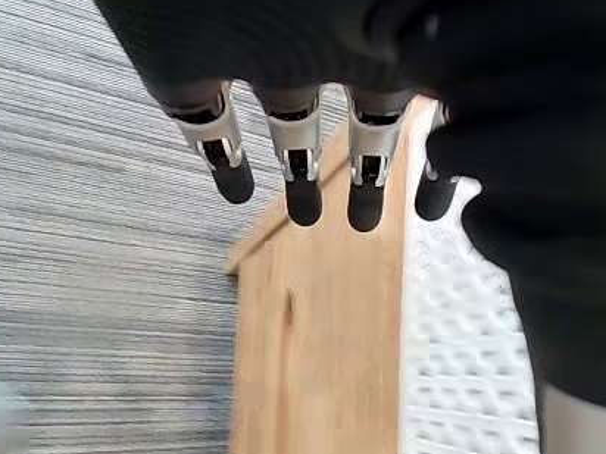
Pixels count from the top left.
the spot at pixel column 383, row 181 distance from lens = 17.6 cm.
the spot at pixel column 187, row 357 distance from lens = 57.6 cm.
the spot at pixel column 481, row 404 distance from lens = 19.7 cm.
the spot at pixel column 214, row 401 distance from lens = 57.3 cm.
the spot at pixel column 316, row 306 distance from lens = 38.1 cm.
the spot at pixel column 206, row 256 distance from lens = 62.0 cm.
